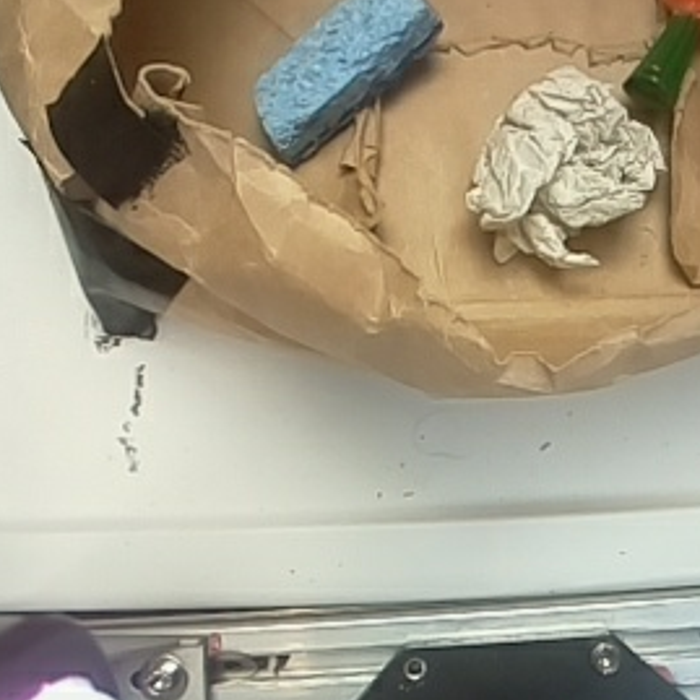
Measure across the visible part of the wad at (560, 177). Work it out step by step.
Physical size ≈ 4.7 cm
Opposite edges: (496, 125), (613, 220)
Size in pixels = √((613 - 496)² + (220 - 125)²) = 151 px
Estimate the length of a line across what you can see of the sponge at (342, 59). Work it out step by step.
Physical size ≈ 3.0 cm
Opposite edges: (310, 29), (379, 95)
Size in pixels = √((379 - 310)² + (95 - 29)²) = 95 px
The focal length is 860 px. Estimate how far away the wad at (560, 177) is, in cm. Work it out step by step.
Distance from the camera = focal length × physical size / size in pixels = 860 × 4.7 / 151 = 26.8 cm
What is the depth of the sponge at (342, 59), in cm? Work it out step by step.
Distance from the camera = focal length × physical size / size in pixels = 860 × 3.0 / 95 = 27.2 cm
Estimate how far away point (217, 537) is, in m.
0.278
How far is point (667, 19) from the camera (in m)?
0.276
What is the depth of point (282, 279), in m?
0.172
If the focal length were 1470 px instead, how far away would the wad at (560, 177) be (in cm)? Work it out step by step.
Distance from the camera = focal length × physical size / size in pixels = 1470 × 4.7 / 151 = 45.8 cm
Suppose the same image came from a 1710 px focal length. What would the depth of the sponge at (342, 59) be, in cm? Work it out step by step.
Distance from the camera = focal length × physical size / size in pixels = 1710 × 3.0 / 95 = 54.0 cm
